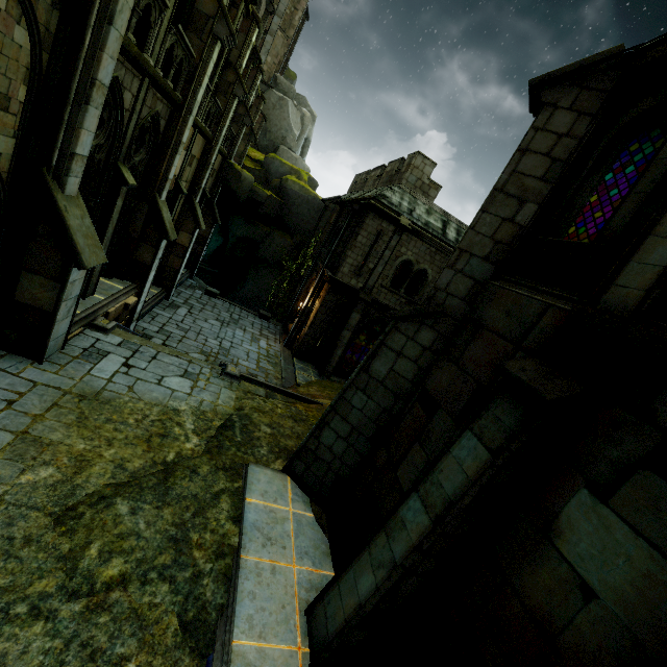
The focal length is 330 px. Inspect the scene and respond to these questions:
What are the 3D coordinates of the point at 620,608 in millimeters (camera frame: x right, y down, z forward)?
(2236, 2139, 2598)

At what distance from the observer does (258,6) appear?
1085 inches

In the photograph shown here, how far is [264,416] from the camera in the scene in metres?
9.15

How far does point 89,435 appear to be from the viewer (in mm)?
6191

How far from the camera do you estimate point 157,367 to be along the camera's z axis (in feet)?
29.9

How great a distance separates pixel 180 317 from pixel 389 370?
14.7 m

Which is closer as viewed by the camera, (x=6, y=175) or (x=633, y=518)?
(x=633, y=518)

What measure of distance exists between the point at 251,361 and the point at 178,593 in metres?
12.9

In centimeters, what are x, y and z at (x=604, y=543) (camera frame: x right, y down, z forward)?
(231, 179, 284)

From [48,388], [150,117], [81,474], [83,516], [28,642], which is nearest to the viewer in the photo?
[28,642]

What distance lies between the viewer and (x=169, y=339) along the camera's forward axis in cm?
1502

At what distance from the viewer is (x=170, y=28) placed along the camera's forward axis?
843cm

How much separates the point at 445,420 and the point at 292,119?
3870 centimetres

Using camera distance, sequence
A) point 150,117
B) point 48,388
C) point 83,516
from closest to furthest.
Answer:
point 83,516, point 48,388, point 150,117

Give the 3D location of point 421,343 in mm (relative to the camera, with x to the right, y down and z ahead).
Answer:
(1580, 178, 5984)

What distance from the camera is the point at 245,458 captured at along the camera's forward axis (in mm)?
7453

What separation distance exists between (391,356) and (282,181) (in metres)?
26.8

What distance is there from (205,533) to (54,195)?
6.57m

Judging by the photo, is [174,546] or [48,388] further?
[48,388]

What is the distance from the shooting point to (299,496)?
22.9 ft

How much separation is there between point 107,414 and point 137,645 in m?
4.21

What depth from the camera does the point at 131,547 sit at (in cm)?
479

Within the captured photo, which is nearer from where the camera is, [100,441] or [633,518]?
[633,518]
